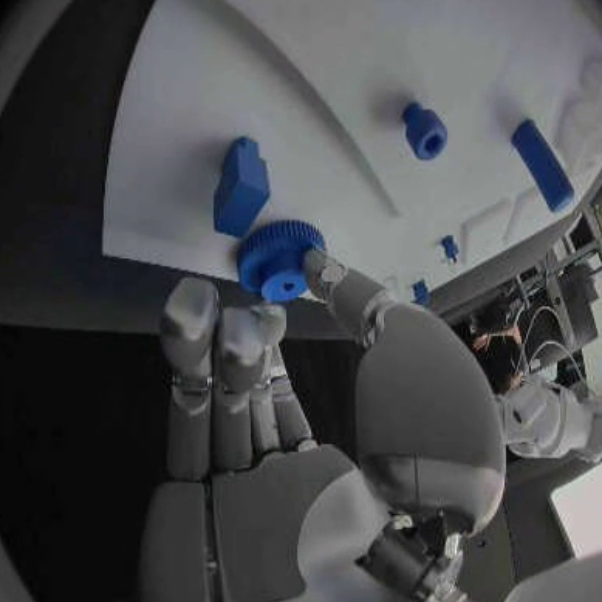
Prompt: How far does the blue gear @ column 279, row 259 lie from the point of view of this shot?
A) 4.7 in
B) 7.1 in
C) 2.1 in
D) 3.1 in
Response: A

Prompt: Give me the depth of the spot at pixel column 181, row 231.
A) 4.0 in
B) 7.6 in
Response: A

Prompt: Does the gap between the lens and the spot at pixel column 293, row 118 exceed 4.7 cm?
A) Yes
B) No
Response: A

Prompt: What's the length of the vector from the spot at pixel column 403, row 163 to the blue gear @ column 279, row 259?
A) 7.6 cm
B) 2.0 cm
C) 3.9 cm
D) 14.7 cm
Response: A

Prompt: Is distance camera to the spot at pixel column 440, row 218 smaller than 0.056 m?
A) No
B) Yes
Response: A

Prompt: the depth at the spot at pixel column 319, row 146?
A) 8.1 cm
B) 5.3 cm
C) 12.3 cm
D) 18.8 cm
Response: A

